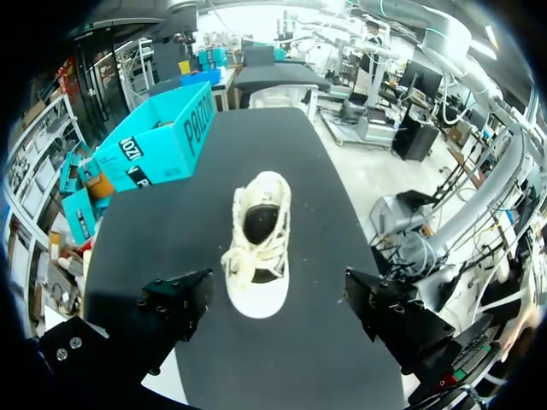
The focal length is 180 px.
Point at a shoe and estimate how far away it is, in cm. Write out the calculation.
Location: (256, 248)
Edge pixels: (231, 244), (287, 245)
Span in pixels = √((287 − 231)² + (245 − 244)²) = 56 px
True span ≈ 7.7 cm
Distance = focal length × true span / span in pixels = 180 × 7.7 / 56 = 24.8 cm
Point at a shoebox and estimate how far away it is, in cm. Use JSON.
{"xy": [158, 140], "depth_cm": 30.5}
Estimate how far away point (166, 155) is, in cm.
34.3
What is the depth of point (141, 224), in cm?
32.7
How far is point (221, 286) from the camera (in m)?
0.272
